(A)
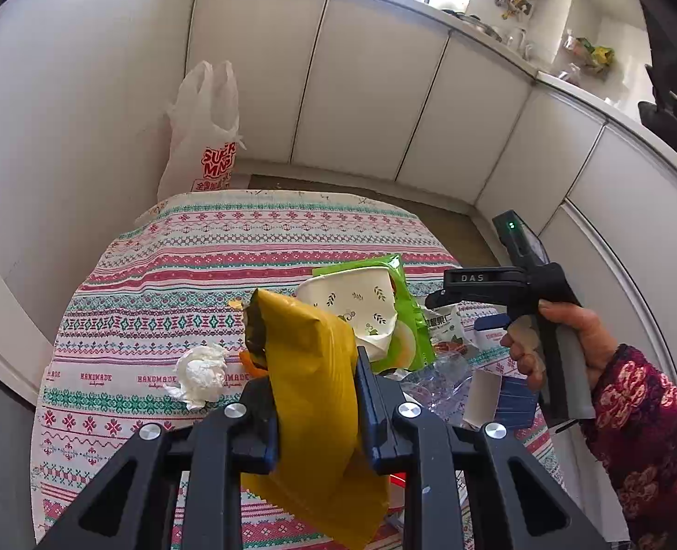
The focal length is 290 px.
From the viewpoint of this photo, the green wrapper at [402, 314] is 25.5 centimeters away.
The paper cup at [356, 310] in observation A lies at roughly 25.1 centimeters from the camera.
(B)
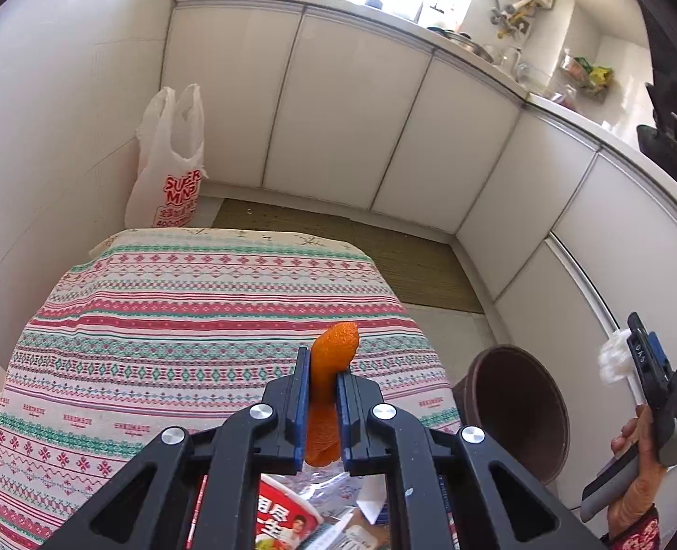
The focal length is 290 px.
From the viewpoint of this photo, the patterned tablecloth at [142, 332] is 28.6 centimeters away.
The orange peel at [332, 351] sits 9.7 centimeters from the camera.
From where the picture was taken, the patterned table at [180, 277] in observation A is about 30.7 centimeters away.
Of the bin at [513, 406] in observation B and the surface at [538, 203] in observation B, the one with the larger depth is the surface at [538, 203] in observation B.
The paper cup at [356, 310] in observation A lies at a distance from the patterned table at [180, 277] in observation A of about 21.5 centimeters.
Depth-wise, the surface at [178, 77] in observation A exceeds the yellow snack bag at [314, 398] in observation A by 53.3 centimeters.
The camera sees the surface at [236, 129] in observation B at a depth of 78.3 centimeters.
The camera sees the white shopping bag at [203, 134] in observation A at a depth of 57.4 centimeters.
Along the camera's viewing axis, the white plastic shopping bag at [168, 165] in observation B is 56.6 centimeters out.
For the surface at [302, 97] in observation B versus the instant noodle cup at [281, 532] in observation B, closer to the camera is the instant noodle cup at [281, 532] in observation B.
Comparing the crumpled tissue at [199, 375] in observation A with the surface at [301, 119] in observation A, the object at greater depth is the surface at [301, 119] in observation A.
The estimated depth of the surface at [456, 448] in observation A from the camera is 6.4 centimeters.
